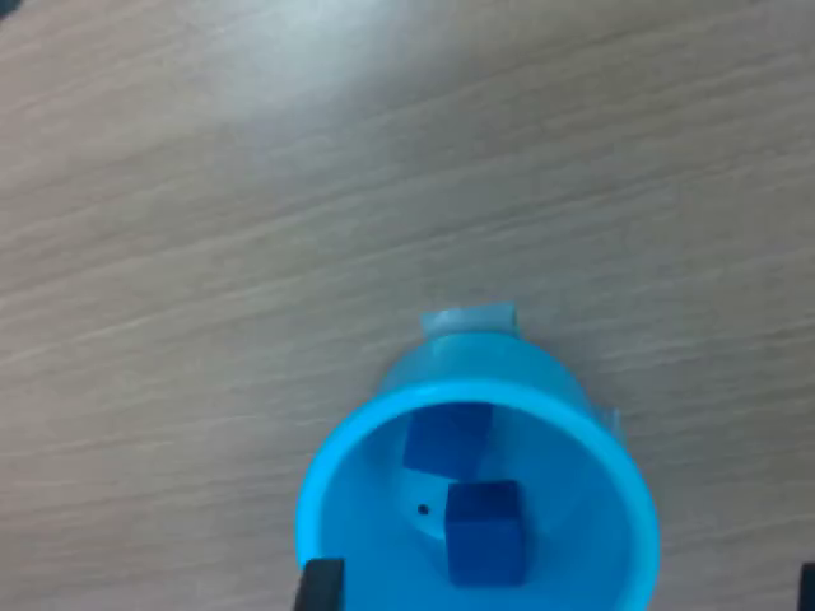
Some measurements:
1. Measure the straight-line distance from the dark blue cube @ column 481, row 516 to the light blue cup @ column 592, row 533. Use inches. Digits only.
1.4
2. What's the dark blue cube @ column 481, row 516's width (inches)? Digits only.
1.0
3. Along the viewing direction, how far away is the dark blue cube @ column 481, row 516 (inches)? Digits only.
10.3
